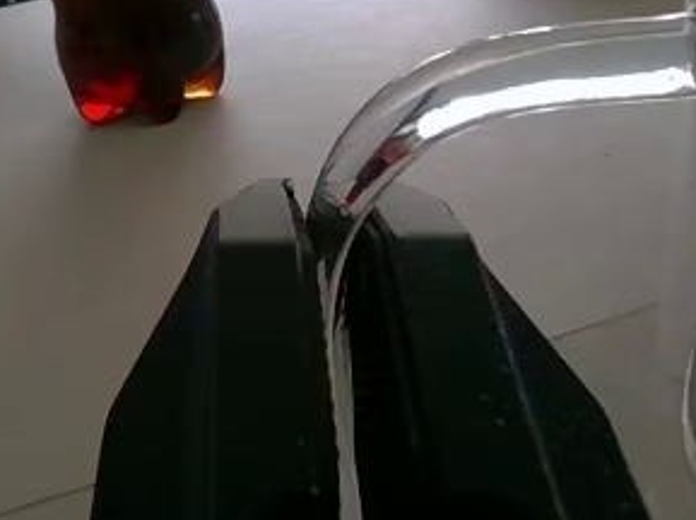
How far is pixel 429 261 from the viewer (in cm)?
7.8

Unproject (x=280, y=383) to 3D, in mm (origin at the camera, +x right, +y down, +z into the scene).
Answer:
(-5, 8, 66)

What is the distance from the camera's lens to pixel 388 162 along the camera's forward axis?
0.089 meters

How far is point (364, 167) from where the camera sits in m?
0.089

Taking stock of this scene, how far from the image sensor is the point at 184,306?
74mm

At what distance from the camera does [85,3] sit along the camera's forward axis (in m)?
0.312

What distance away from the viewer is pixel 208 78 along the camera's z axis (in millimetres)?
341

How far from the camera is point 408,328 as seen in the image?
0.072 meters

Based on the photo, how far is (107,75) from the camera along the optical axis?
326 millimetres

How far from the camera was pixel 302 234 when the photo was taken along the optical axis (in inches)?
3.16
